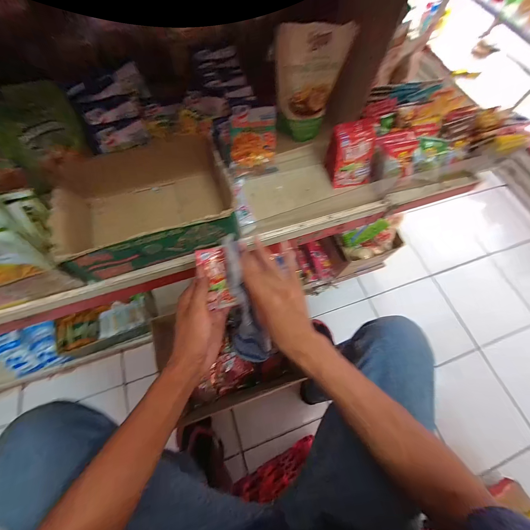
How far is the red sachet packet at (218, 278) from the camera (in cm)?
33.8
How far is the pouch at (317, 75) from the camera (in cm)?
45.6
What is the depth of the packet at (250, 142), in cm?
49.0
